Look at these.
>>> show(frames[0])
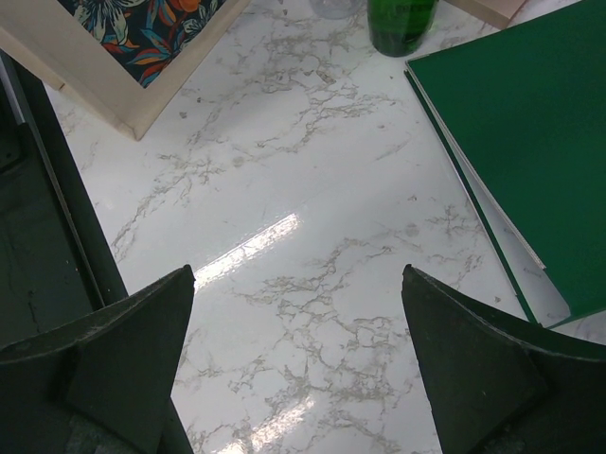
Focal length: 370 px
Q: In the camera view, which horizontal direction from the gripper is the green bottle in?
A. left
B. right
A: B.
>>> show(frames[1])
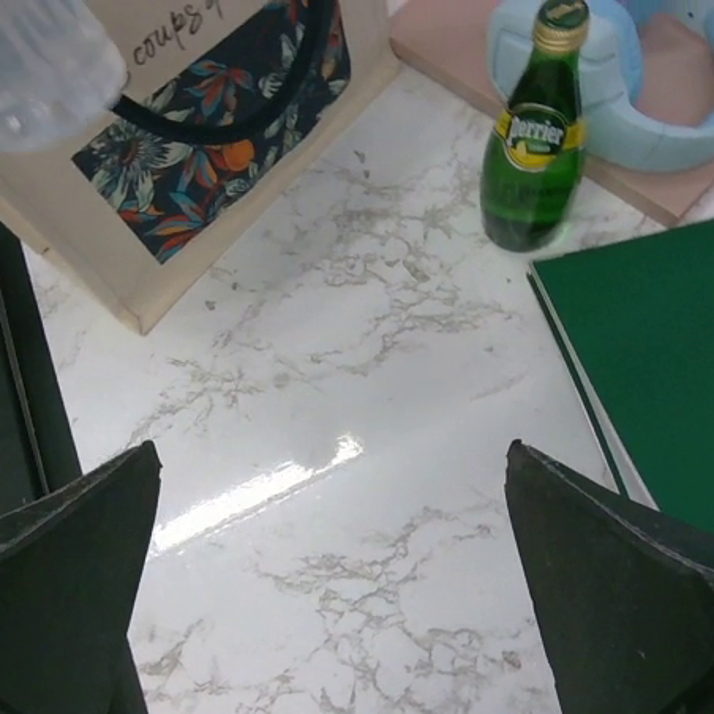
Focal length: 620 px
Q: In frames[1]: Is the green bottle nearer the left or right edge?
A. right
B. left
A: A.
